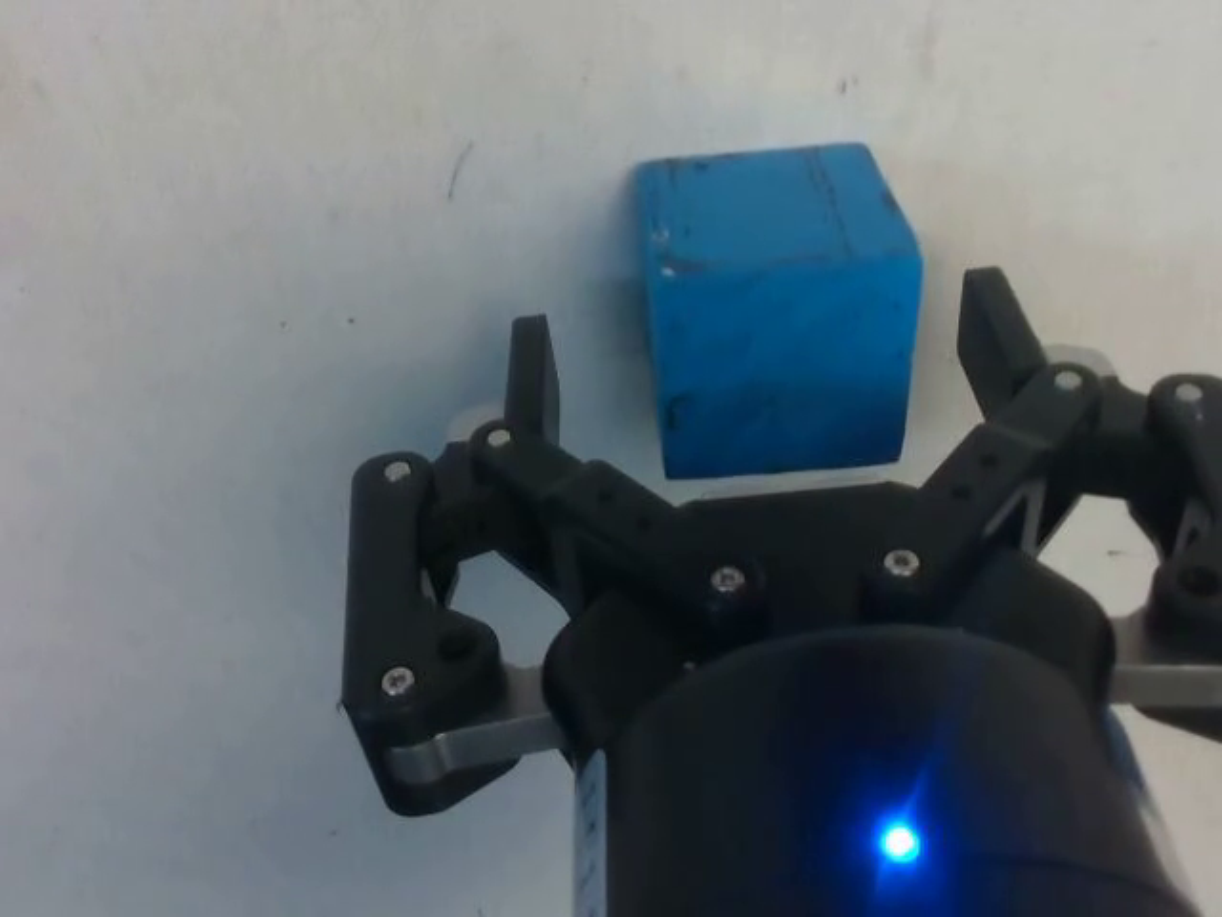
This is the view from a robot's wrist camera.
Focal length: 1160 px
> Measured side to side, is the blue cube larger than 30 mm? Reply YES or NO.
YES
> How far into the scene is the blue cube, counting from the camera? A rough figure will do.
208 mm
